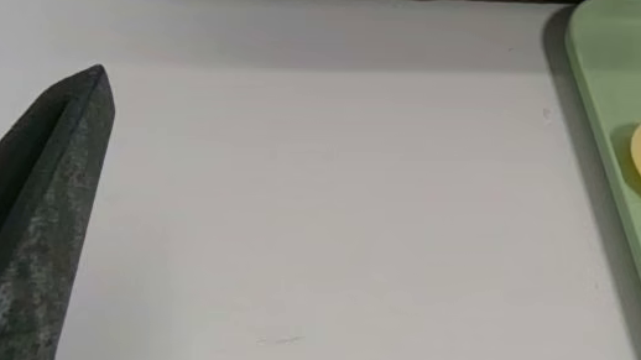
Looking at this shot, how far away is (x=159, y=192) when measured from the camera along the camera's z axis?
32.4cm

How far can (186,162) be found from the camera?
1.094 ft

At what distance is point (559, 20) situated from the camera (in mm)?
409

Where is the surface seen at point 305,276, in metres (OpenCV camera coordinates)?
(-0.006, 0.037, 0.314)

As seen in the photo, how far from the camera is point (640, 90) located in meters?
0.389

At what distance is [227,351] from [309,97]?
12.3 centimetres

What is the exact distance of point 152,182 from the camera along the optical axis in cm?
32.7

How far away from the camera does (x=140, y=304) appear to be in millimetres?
299

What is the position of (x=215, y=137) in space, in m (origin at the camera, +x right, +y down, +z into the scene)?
(-0.044, -0.018, 0.342)

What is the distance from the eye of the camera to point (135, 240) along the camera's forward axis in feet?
1.023

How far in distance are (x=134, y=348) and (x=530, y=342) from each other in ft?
0.491

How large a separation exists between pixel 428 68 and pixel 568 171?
81mm

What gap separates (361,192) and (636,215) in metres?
0.122

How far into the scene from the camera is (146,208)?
32.0 cm

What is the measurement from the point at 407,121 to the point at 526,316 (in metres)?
0.100

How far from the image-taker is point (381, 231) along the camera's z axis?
1.082 feet

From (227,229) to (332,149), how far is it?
6.0cm

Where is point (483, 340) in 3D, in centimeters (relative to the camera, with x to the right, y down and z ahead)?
(6.3, 6.1, 31.0)
